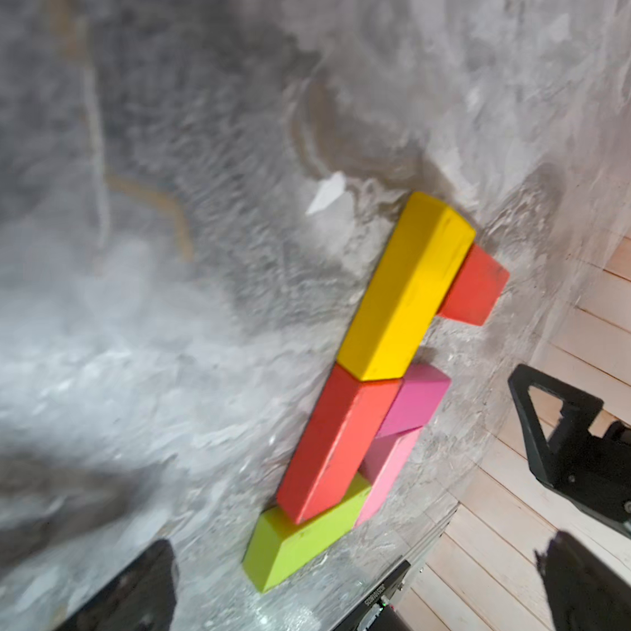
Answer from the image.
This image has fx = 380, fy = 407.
| longest extent of the yellow block at (432, 238) | 2.3 inches. |
